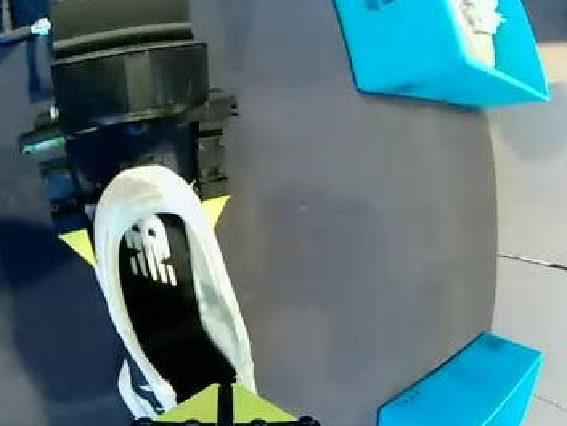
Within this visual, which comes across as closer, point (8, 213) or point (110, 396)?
point (8, 213)

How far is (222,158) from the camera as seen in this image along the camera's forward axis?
0.732 ft

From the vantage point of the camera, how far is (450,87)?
1.111 feet

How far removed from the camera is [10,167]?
19.7 cm

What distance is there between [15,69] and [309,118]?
0.891 feet

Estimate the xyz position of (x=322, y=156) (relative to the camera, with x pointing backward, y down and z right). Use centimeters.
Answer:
(-33.5, -5.6, 3.9)

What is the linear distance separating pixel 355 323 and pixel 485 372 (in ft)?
0.916

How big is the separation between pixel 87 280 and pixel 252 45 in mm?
256

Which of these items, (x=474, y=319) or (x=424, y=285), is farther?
(x=474, y=319)

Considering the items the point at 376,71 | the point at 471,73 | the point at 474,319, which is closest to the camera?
the point at 471,73

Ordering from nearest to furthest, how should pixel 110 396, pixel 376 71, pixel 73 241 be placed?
pixel 73 241 < pixel 110 396 < pixel 376 71

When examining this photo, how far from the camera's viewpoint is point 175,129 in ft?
0.858

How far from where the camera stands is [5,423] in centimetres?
18.3

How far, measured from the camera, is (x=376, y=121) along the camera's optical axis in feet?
1.219

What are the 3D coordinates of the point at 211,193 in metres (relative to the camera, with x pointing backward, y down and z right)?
(-0.224, -0.013, -0.048)

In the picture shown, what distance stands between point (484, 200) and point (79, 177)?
575 millimetres

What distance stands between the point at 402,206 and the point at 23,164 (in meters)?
0.393

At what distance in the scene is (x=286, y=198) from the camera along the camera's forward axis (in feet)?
1.038

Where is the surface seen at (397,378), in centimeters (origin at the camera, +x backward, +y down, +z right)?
(-42.0, 22.4, 17.0)

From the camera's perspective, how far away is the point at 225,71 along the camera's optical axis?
283mm

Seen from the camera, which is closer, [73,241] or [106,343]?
[73,241]

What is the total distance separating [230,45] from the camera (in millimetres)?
285

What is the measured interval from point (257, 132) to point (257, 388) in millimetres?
249
